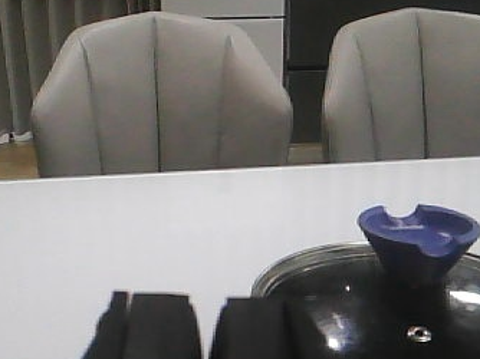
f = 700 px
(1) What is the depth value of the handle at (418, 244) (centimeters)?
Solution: 34.3 centimeters
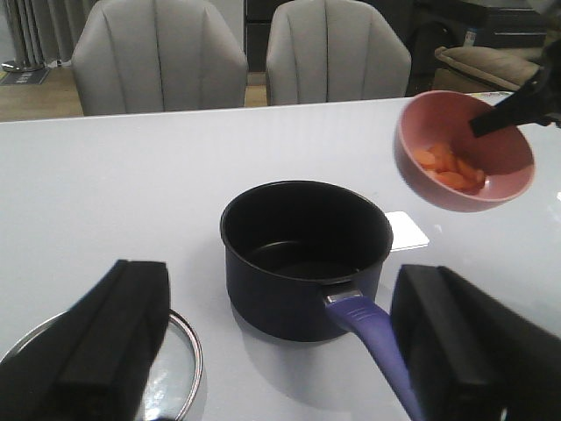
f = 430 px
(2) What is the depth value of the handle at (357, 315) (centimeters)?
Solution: 32.1 centimeters
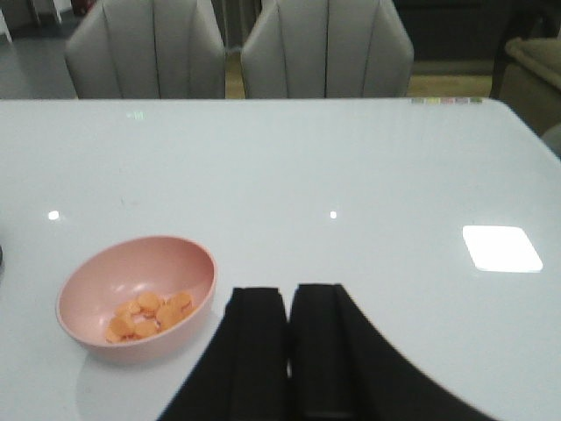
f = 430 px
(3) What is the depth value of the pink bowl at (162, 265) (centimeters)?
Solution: 43.0 centimeters
